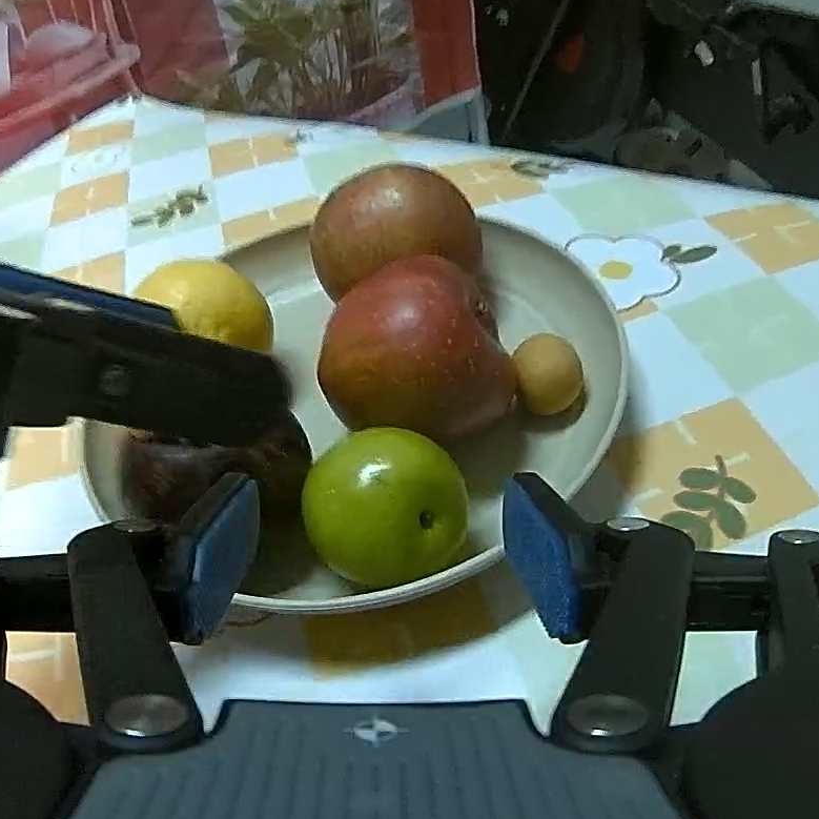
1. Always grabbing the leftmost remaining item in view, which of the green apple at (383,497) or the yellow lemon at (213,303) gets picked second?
The green apple
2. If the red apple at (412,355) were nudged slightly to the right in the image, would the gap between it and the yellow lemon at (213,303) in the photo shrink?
No
